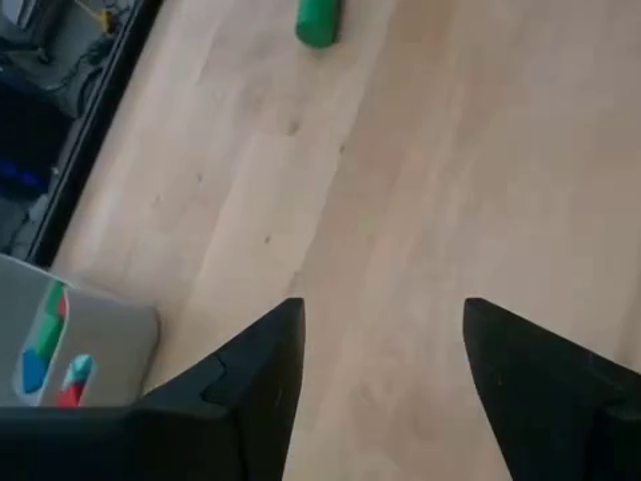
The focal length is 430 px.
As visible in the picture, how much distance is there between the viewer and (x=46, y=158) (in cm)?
229.5

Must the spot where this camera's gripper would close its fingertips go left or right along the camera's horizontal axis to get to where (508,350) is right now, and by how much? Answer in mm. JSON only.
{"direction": "right", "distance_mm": 19}

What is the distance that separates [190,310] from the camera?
34.5cm

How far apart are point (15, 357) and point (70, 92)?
2376 mm

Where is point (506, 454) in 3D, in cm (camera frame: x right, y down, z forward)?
(3.6, 4.1, 8.1)

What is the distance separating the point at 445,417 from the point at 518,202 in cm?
12.6

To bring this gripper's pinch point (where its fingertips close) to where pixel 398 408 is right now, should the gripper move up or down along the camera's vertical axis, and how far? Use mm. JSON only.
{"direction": "down", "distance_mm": 76}

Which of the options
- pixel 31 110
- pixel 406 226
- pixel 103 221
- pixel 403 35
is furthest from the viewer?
pixel 31 110

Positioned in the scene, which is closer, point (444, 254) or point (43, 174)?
point (444, 254)

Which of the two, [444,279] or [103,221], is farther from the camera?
[103,221]

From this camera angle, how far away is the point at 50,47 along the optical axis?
266.2 centimetres

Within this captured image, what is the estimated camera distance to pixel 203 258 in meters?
0.352

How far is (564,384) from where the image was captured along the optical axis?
61 mm

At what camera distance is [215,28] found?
0.426 m

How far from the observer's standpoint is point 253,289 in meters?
0.319

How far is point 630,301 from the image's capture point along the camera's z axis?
201 mm

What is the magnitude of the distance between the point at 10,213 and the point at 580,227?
2.884 meters

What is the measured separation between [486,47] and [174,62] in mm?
313

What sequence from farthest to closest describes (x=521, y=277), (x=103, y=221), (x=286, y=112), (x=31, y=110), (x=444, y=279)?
(x=31, y=110)
(x=103, y=221)
(x=286, y=112)
(x=444, y=279)
(x=521, y=277)

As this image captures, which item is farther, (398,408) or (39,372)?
(39,372)

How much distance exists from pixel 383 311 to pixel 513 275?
78mm

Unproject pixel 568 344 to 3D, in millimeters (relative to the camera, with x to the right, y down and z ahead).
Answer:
(45, 19, 75)

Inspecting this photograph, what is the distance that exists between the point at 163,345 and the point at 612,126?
342 mm

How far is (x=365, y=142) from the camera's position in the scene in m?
0.303

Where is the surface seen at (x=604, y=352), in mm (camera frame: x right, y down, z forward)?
(137, 54, 201)

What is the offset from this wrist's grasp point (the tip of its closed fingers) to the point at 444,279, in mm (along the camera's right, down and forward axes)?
(57, 3, 141)

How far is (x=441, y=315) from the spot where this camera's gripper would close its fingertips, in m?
0.149
